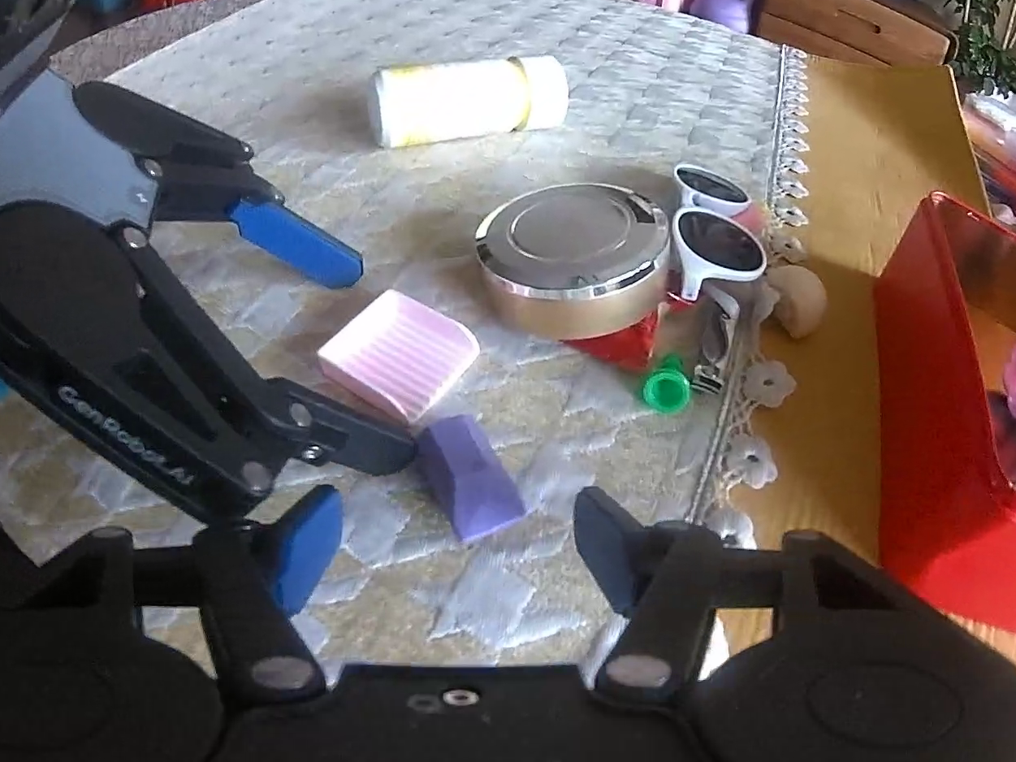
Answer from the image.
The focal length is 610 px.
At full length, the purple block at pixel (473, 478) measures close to 3.8 cm.
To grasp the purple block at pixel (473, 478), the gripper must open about 2.3 cm.
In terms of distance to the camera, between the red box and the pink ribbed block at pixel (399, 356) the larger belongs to the pink ribbed block.
